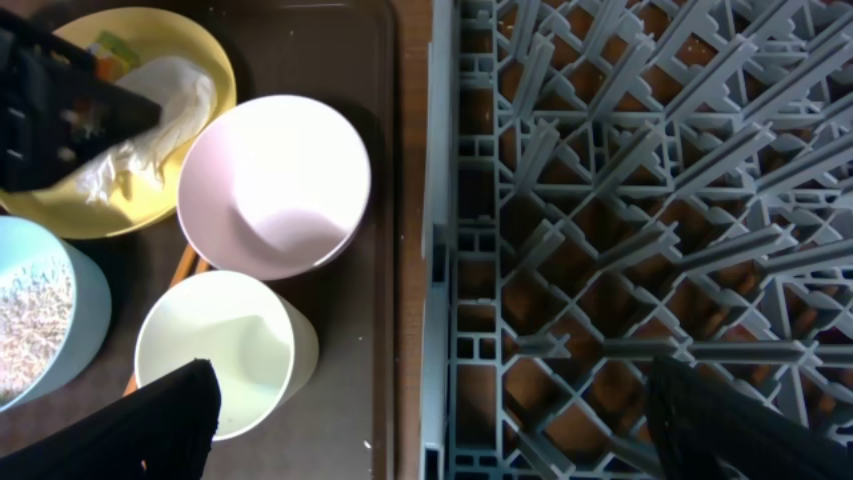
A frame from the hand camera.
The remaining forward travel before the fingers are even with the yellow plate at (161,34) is 29 centimetres.
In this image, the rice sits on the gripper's left.
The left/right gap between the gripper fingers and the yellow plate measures 20 centimetres left.
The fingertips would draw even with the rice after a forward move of 17 centimetres.
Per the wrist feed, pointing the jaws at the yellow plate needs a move up.
